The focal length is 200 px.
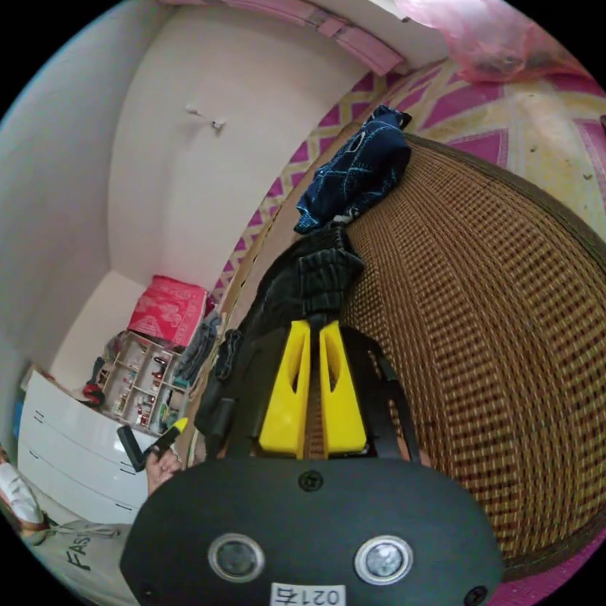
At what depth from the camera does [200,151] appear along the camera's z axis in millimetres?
1458

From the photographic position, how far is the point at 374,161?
26.9 cm

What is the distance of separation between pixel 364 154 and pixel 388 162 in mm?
43

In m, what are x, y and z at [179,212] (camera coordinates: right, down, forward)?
(-1.347, -0.999, 1.938)

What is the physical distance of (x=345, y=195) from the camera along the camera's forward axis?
33.2cm

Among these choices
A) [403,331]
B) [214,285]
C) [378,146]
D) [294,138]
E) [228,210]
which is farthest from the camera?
[214,285]

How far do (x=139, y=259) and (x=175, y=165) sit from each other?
1546mm

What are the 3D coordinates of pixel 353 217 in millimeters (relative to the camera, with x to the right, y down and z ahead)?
(86, -149, 335)

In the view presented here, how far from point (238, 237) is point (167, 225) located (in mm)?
906

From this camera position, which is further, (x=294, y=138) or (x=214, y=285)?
(x=214, y=285)

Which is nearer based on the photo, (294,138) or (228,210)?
(294,138)

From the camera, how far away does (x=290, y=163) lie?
61.62 inches

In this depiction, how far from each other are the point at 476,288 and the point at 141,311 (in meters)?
3.187

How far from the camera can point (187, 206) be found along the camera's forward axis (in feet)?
6.193

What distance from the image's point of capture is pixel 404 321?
16.2 centimetres

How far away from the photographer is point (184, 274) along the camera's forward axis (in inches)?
103.56

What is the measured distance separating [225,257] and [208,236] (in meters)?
0.337

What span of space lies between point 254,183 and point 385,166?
1.802 m

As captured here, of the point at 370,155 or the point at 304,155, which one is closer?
the point at 370,155

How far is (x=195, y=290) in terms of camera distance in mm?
2762

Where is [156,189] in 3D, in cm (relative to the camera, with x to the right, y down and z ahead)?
(-154.5, -121.5, 169.3)

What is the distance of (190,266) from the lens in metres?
2.534

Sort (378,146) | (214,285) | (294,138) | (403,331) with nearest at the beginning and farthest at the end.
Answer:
(403,331) → (378,146) → (294,138) → (214,285)
